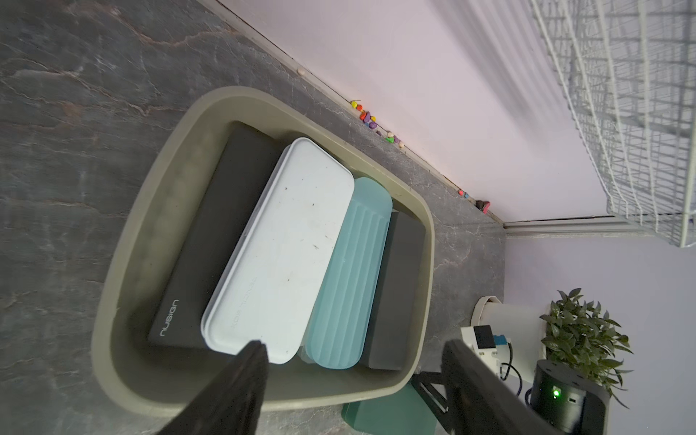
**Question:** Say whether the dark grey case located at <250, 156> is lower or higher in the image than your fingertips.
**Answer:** Higher

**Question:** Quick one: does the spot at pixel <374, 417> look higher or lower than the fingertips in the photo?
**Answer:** Lower

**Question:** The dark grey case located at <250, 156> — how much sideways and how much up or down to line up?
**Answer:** Left: 10.4 centimetres, then up: 2.4 centimetres

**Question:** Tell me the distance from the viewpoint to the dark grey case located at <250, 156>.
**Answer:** 25.2 centimetres

